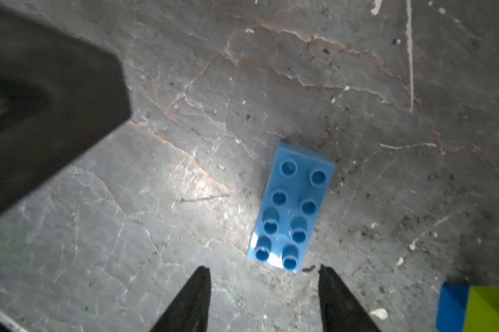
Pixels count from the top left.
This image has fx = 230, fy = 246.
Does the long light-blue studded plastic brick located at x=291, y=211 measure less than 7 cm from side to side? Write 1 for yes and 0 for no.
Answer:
1
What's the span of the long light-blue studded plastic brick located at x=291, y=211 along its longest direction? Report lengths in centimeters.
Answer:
6.2 cm
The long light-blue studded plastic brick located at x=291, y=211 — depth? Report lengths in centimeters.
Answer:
12.0 cm
